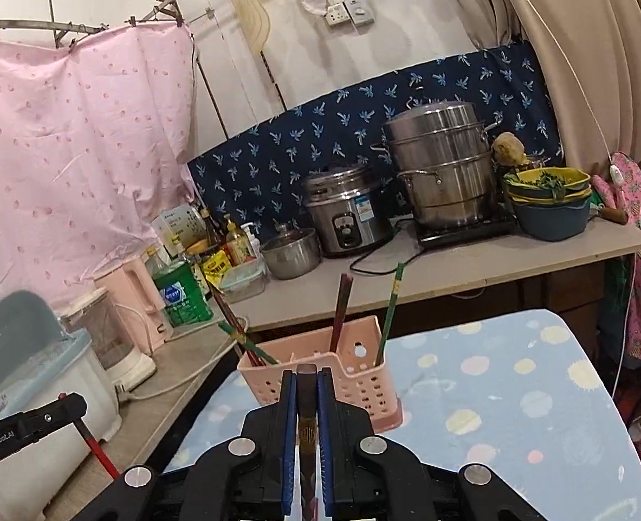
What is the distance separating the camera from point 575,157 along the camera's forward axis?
0.846m

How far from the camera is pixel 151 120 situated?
3.499 ft

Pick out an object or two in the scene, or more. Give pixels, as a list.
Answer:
- dark brown chopstick [306, 476]

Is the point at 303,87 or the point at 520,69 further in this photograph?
the point at 303,87

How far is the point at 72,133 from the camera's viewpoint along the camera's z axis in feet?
2.605

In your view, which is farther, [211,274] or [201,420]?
[211,274]

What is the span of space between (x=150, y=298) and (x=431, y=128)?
2.666 feet

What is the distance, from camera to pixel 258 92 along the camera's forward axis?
1.258 metres

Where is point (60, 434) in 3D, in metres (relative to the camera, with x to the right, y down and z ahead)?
(-0.406, 0.258, 0.352)

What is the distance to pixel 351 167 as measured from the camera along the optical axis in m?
0.990

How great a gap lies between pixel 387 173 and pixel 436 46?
572 millimetres

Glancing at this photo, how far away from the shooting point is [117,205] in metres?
0.953

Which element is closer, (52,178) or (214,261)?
(52,178)

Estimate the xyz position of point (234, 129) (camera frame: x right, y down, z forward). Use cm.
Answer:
(-36.1, -57.0, 133.6)

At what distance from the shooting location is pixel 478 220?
2.698 ft

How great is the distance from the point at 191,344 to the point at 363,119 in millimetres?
917

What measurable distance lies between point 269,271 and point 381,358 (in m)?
0.768

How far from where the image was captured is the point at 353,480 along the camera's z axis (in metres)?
0.062
